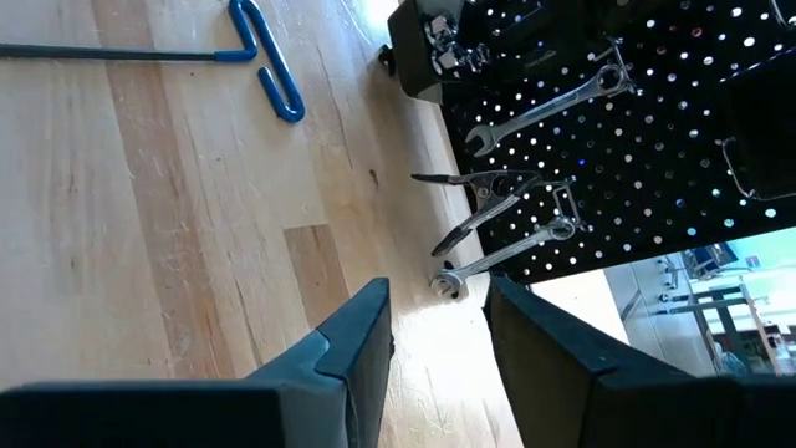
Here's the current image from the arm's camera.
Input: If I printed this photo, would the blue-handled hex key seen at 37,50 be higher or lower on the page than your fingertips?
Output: higher
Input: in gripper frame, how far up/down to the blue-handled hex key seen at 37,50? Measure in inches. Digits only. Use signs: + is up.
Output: 2.7
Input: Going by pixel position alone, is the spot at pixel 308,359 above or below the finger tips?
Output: below
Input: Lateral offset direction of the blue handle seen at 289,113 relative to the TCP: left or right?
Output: left
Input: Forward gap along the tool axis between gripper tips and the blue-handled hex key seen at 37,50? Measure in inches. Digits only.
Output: 4.8
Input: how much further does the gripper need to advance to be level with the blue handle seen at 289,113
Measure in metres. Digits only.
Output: 0.227
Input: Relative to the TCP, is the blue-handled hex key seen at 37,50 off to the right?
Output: no
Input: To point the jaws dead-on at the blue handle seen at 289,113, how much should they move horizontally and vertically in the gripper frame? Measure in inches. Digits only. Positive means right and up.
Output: [-4.0, 1.1]
